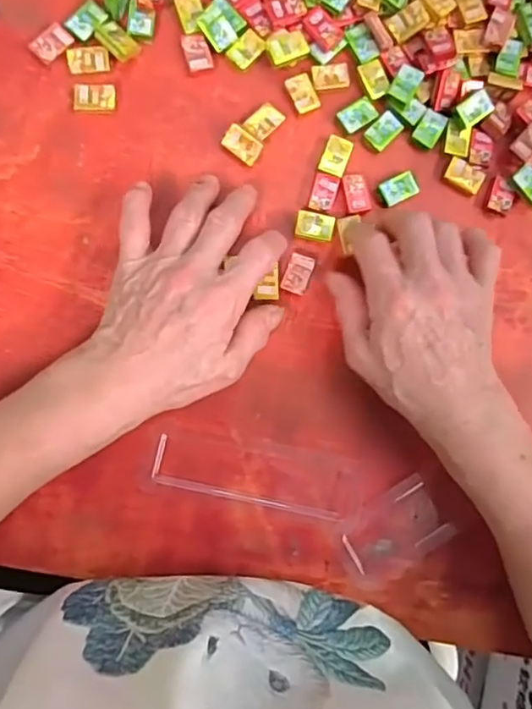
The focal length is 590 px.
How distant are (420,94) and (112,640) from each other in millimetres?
382

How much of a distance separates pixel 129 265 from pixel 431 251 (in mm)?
173

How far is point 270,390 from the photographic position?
1.272ft

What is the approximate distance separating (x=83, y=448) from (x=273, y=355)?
135 millimetres

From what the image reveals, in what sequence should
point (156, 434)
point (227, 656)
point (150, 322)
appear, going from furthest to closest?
1. point (156, 434)
2. point (150, 322)
3. point (227, 656)

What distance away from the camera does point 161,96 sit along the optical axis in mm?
388

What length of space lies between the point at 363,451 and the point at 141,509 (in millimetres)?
145

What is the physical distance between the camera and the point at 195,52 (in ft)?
1.257

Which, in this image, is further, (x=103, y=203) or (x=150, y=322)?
(x=103, y=203)

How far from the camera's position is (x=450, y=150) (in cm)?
40.3

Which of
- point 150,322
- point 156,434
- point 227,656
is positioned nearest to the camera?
point 227,656

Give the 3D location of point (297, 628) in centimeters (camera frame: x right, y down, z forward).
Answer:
(1.8, 15.2, 33.6)

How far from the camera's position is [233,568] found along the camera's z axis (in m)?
0.380

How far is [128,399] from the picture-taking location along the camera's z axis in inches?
12.61

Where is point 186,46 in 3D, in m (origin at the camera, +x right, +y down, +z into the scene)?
(-0.052, -0.202, 0.383)

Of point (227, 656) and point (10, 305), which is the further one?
point (10, 305)

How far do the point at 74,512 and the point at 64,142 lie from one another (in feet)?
0.769

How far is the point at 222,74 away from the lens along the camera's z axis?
391 mm

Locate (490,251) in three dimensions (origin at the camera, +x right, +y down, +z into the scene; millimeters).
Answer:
(131, -60, 341)

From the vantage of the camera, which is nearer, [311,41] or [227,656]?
[227,656]

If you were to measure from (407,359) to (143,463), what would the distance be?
17.2 centimetres

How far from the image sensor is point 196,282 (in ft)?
1.081

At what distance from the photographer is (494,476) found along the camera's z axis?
13.06 inches
